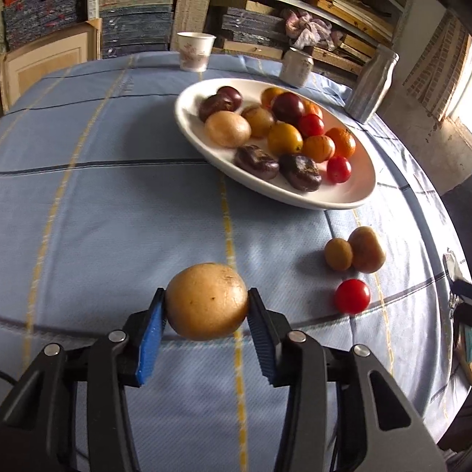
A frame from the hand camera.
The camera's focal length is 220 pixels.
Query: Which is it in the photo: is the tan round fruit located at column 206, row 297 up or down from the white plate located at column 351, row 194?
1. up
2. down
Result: 2. down
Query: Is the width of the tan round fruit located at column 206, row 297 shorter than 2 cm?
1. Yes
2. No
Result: 2. No
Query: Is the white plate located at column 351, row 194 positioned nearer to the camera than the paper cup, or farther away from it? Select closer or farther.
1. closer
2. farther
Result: 1. closer
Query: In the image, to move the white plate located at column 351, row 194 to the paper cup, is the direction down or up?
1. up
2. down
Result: 1. up
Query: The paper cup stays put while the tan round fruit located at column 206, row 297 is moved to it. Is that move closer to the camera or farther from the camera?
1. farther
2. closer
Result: 1. farther
